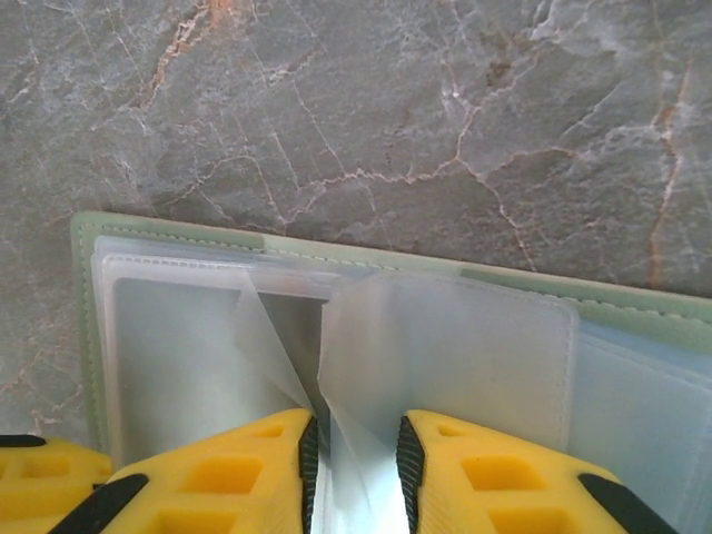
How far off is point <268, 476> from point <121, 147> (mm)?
88 millimetres
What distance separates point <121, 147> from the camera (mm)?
108 millimetres
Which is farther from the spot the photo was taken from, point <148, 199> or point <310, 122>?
point <148, 199>
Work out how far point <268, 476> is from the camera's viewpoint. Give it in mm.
63 millimetres
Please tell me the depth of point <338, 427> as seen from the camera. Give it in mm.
92 millimetres
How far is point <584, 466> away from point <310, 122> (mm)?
77 millimetres
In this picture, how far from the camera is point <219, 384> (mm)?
104 millimetres
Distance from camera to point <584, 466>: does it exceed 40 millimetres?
yes
